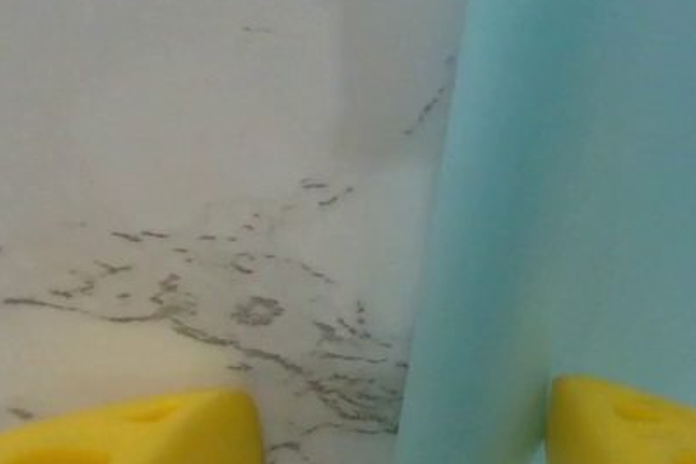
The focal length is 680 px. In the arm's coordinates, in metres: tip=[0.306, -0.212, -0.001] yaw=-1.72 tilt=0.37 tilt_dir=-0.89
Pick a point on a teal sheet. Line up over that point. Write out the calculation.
Teal sheet: at (688, 209)
Spot straight below the gripper: (390, 408)
Gap right in the picture ≈ 0.042 m
Gap up in the picture ≈ 0.028 m
Picture right, in the arm's axes = (cos(yaw), sin(yaw)) = (cos(-1.72), sin(-1.72)) = (-0.149, -0.989)
Picture up, in the arm's axes = (-sin(yaw), cos(yaw)) = (0.989, -0.149)
Move = gap right × picture right + gap up × picture up = 0.042 × (-0.149, -0.989) + 0.028 × (0.989, -0.149) = (0.021, -0.046) m
New position = tip + move = (0.306, -0.212) + (0.021, -0.046) = (0.327, -0.258) m
Distance to move = √(0.021² + (-0.046)²) = 0.051 m
Lined up before the move (within 0.02 m)? 0.051 ≥ 0.02, so no
